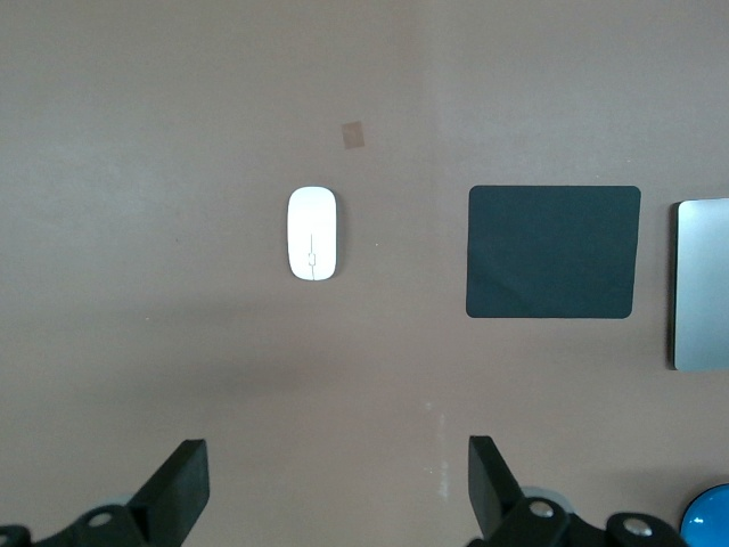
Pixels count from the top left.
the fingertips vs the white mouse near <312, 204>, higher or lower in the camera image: lower
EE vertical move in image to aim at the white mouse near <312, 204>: up
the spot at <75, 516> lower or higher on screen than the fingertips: lower
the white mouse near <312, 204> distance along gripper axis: 371 millimeters
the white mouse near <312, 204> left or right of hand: left
